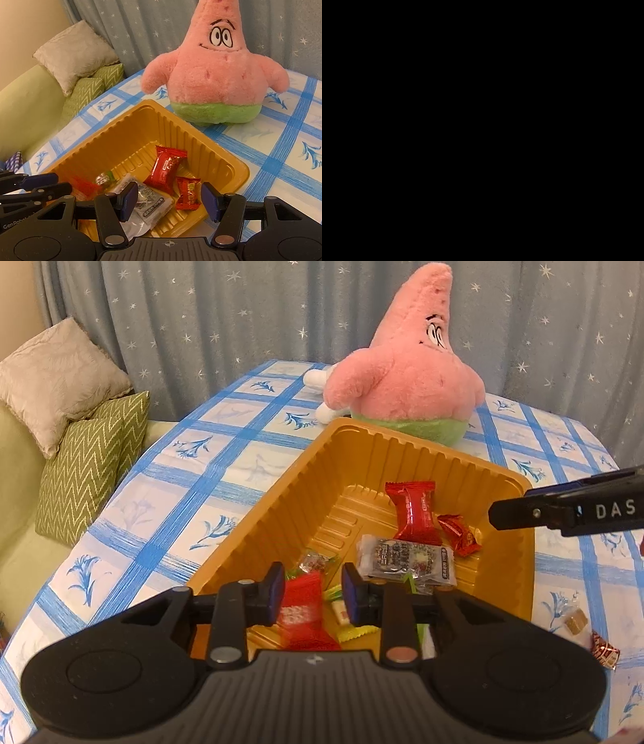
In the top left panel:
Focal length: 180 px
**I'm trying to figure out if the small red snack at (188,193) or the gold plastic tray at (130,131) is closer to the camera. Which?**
That's the small red snack.

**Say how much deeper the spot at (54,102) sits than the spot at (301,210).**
The gap is 0.888 m.

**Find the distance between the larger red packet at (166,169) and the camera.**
Maybe 0.245 m.

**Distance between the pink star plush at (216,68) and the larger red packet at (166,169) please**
About 0.151 m, straight-line.

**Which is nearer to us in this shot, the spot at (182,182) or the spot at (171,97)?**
That would be the spot at (182,182).

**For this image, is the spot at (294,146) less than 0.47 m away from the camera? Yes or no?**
Yes.

